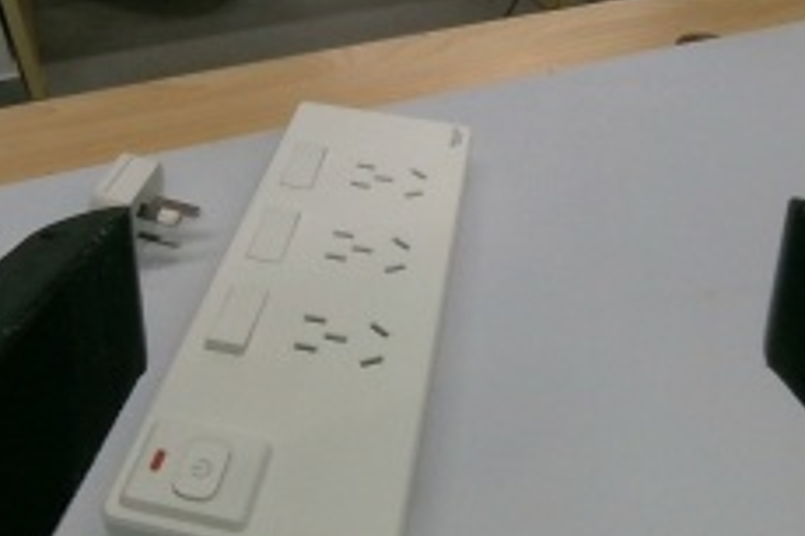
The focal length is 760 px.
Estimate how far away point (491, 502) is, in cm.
25.0
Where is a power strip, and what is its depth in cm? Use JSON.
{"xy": [309, 338], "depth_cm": 26.6}
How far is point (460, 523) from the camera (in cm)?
24.4
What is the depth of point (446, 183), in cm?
33.1
